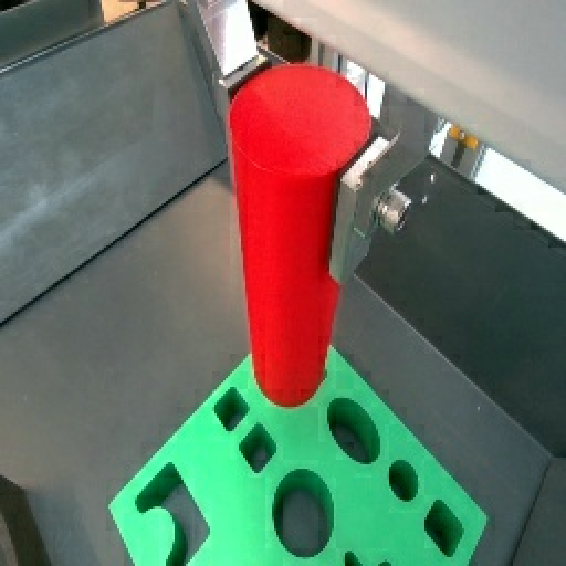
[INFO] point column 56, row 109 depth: 47 centimetres
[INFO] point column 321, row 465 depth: 31 centimetres
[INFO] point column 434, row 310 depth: 41 centimetres
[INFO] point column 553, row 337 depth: 32 centimetres
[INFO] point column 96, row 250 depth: 49 centimetres
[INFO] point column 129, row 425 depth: 37 centimetres
